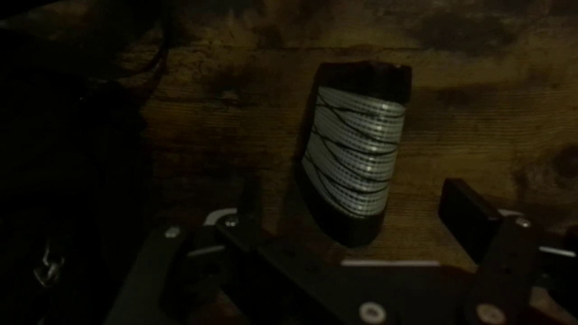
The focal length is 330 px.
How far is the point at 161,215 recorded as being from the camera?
11.47 inches

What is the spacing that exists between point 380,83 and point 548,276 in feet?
0.321

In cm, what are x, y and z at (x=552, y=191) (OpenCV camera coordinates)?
(20.9, 2.3, 26.5)

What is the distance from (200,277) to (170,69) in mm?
195

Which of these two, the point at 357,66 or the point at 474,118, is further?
the point at 474,118

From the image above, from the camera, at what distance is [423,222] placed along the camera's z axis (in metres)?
0.277

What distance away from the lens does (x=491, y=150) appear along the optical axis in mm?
260

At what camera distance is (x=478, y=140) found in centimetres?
25.8

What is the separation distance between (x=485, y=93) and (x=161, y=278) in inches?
10.09

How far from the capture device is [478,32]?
0.239 metres

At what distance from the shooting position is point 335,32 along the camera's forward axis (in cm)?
24.5

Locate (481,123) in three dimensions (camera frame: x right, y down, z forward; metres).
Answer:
(0.146, -0.031, 0.255)

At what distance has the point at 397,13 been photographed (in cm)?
24.0

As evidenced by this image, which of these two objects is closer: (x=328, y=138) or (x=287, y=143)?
(x=328, y=138)

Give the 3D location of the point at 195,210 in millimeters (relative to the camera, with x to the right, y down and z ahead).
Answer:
(-83, 41, 288)

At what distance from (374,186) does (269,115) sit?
12.7cm

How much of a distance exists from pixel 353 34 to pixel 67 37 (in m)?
0.222

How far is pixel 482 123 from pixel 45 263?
286 mm

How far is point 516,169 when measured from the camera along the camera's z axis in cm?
26.2

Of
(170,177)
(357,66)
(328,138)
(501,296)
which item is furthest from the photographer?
(170,177)

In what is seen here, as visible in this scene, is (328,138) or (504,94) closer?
(328,138)

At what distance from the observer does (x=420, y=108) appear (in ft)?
0.836

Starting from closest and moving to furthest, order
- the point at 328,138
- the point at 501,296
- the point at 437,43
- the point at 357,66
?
the point at 501,296 → the point at 357,66 → the point at 328,138 → the point at 437,43
